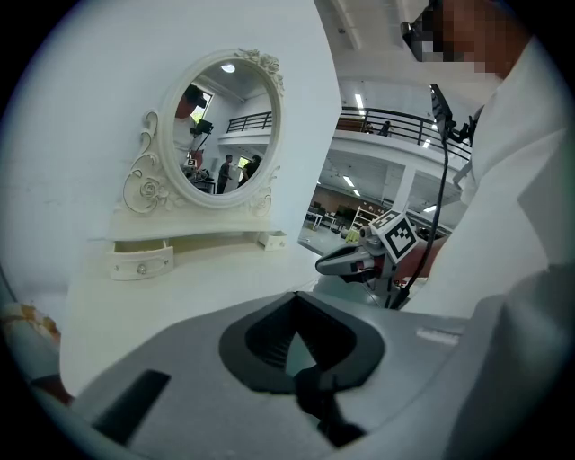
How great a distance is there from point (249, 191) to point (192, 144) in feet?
1.055

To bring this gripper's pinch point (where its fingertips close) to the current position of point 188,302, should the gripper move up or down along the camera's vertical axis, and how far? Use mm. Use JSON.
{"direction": "down", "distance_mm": 116}

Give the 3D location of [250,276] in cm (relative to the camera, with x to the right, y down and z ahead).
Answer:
(-13.5, 15.7, 43.4)

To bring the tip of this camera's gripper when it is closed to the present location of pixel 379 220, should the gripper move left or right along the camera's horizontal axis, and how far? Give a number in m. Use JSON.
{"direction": "right", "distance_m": 0.168}

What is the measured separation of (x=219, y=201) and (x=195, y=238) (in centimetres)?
18.7

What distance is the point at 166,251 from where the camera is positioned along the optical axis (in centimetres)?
28.5

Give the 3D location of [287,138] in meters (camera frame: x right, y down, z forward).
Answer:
(-0.020, -0.522, 0.692)

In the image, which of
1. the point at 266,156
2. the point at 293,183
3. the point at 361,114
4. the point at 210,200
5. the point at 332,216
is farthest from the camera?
the point at 332,216

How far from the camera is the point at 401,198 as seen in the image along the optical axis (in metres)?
2.155

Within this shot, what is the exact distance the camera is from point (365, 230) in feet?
0.847

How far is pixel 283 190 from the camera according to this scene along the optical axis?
2.833 ft

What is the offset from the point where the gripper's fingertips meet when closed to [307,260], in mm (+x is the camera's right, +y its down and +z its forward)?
(84, 108, 602)

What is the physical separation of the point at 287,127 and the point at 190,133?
0.501m

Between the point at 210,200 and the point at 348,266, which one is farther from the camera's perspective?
the point at 210,200

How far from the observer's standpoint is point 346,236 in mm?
5391

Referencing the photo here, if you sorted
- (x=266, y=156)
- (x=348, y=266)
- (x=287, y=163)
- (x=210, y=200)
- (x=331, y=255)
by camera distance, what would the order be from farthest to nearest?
(x=287, y=163) → (x=266, y=156) → (x=210, y=200) → (x=331, y=255) → (x=348, y=266)

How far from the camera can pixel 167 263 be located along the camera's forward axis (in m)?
0.291

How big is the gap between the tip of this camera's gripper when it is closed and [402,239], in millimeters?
207

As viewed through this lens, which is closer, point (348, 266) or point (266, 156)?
point (348, 266)

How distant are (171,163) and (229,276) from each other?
0.416 m

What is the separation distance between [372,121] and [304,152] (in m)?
3.465

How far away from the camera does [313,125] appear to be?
829 millimetres

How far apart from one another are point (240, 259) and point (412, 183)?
3.122 m

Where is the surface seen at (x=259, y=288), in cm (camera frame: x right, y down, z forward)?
(-9.6, 18.2, 39.3)

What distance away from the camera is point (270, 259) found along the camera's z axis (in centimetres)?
59.3

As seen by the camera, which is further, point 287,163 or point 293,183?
point 293,183

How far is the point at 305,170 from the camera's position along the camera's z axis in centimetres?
100.0
